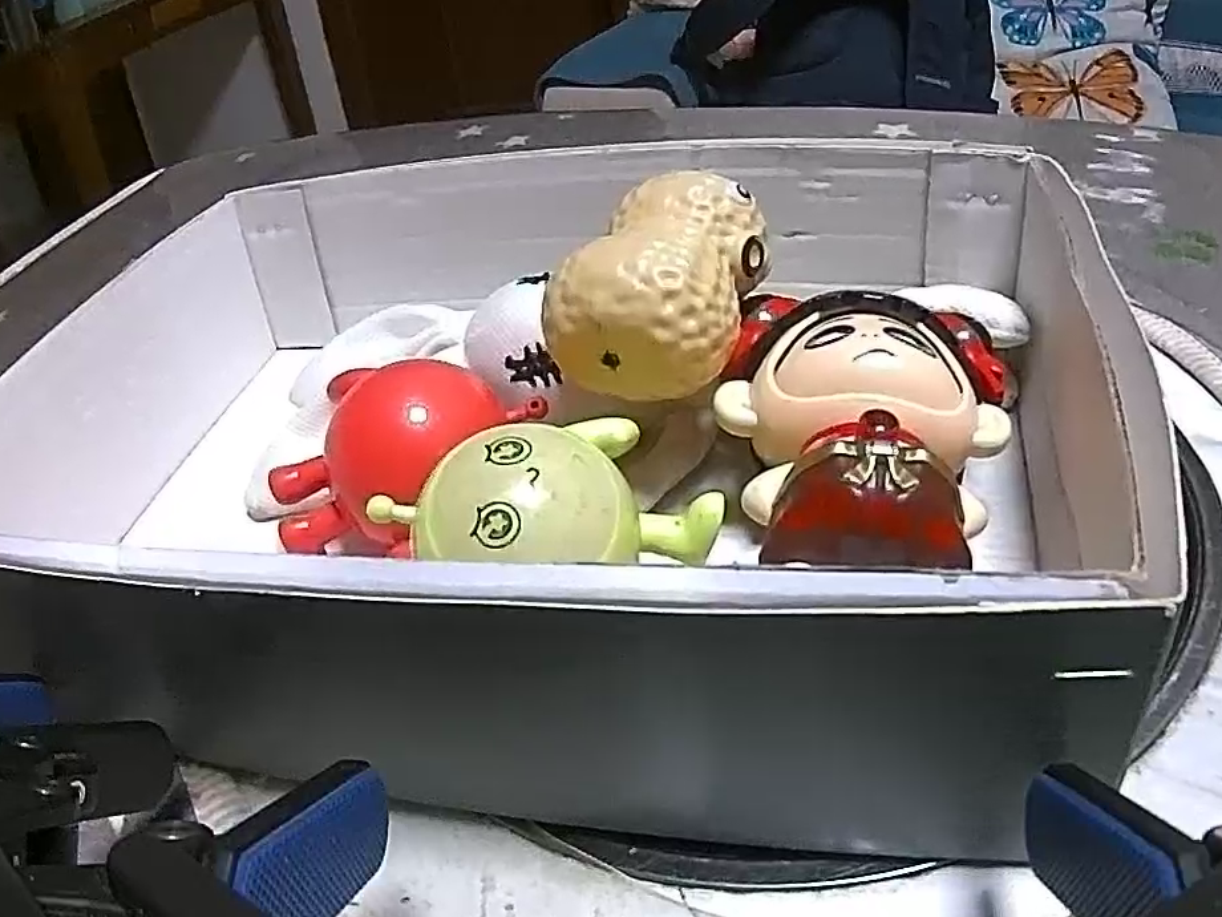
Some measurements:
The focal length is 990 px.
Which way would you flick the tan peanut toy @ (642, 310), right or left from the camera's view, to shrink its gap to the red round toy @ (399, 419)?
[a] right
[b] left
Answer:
[b]
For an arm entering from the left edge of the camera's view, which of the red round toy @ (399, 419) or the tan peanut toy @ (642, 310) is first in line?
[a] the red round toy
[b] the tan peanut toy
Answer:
[a]
